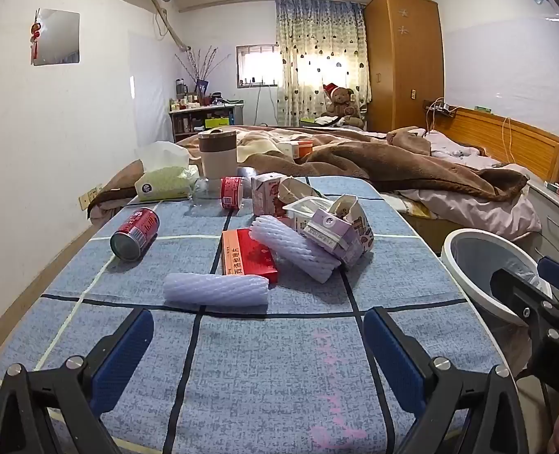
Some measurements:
(1) What's the distance between the red box at pixel 247,257 and the plastic bottle at pixel 220,192 (centimetres)? Format: JSON
Solution: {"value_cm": 19.6}
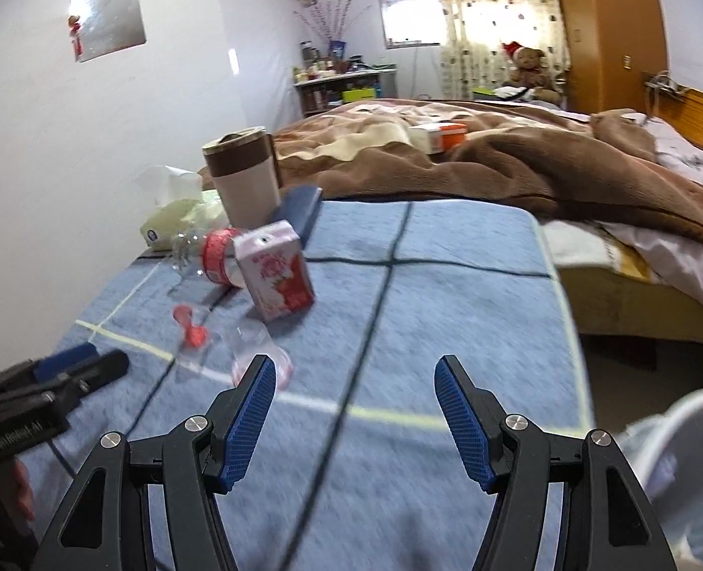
(2) What's the distance between the carton at pixel 275,270 and the spot at 386,49 (centimetres)? Format: JSON
Solution: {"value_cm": 265.3}
